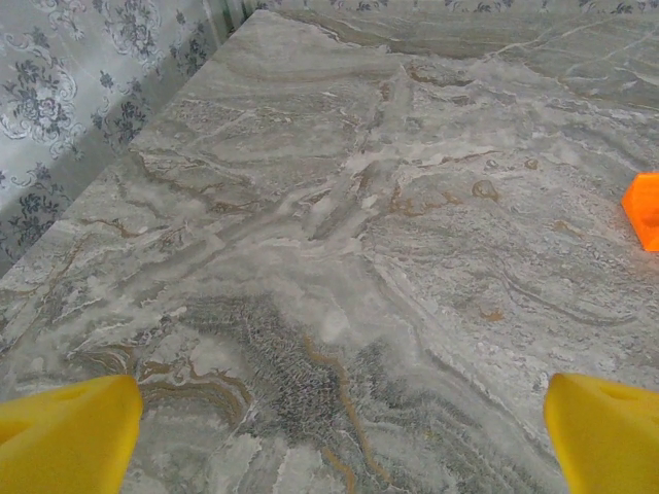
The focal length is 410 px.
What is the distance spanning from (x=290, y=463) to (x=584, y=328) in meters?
0.12

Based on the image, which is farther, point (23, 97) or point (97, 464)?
point (23, 97)

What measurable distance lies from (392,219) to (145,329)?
0.421 ft

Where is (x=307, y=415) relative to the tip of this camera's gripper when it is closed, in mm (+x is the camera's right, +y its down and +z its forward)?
(-11, 27, 57)

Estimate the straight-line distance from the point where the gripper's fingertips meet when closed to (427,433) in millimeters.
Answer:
65

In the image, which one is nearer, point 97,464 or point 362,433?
point 97,464

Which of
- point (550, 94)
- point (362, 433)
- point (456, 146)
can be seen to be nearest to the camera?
point (362, 433)

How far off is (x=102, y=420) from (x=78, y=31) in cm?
32.0

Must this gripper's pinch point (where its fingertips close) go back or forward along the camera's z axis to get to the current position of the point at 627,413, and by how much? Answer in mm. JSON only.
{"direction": "back", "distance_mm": 24}

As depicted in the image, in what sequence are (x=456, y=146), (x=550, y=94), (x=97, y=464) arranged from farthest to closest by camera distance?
(x=550, y=94) > (x=456, y=146) > (x=97, y=464)

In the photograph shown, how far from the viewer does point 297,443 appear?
0.473 feet

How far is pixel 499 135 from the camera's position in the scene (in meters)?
0.24

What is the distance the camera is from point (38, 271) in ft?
0.69

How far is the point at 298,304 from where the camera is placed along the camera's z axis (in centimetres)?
18.1

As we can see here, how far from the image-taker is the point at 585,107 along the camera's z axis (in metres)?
0.25

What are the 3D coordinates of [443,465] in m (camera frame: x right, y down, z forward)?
(0.037, 0.073, 0.134)

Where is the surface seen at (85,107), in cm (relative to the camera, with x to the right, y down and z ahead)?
(-19.2, -10.8, 30.8)

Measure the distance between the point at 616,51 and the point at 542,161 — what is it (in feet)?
0.46

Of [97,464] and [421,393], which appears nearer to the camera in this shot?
[97,464]

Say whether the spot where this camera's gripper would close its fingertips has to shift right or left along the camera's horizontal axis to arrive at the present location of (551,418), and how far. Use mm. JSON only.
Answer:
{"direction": "right", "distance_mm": 48}

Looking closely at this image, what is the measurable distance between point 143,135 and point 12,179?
8.8 cm

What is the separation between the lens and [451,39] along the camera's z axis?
0.32 meters

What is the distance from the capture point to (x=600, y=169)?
0.697ft

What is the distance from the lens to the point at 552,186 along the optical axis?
20.8 cm

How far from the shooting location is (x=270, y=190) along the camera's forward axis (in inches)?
9.05

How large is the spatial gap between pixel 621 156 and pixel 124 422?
0.26m

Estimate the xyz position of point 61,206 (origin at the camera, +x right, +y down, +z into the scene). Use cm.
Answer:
(-20.7, -3.1, 30.2)
